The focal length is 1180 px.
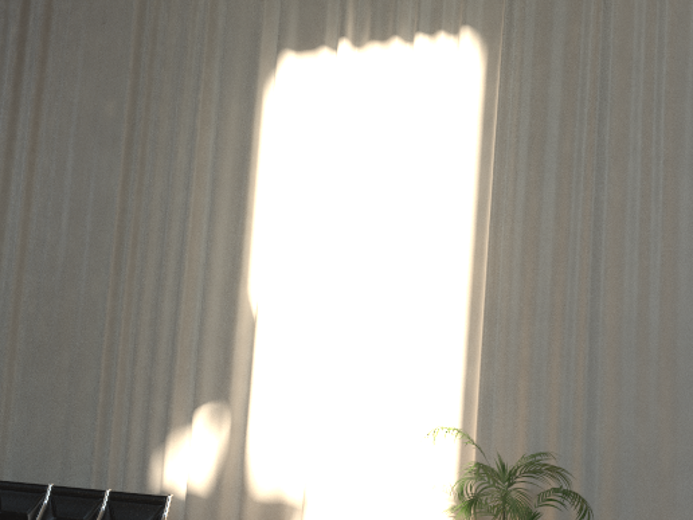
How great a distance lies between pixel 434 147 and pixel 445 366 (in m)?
1.65

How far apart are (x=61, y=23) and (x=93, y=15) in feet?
1.35

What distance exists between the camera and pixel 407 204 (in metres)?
8.92

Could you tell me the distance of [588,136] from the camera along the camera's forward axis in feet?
27.4

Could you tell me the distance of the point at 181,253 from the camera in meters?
9.91

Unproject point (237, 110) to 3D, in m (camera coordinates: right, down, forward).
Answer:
(-0.90, -1.22, 9.92)

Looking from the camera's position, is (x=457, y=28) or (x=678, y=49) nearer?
(x=678, y=49)

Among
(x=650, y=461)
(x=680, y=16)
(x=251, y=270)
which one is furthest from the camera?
(x=251, y=270)

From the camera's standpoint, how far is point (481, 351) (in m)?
8.33

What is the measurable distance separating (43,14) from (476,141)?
465 centimetres

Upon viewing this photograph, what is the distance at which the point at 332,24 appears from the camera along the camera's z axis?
962cm

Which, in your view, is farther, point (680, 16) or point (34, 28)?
point (34, 28)

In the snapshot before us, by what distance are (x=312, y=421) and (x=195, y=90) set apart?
3.13m

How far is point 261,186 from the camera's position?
31.8 feet

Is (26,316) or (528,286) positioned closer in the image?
(528,286)

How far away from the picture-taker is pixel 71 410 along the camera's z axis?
33.4ft

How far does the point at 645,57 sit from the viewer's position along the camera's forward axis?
828 centimetres

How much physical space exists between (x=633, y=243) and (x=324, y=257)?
2379mm

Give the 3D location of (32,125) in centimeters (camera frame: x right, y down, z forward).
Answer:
(-288, -122, 1101)

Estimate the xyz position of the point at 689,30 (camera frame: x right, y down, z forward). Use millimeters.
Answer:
(2296, -1521, 8141)

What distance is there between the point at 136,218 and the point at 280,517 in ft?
9.70

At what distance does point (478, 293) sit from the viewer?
8545mm

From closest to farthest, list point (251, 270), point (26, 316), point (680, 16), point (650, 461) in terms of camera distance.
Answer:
point (650, 461), point (680, 16), point (251, 270), point (26, 316)
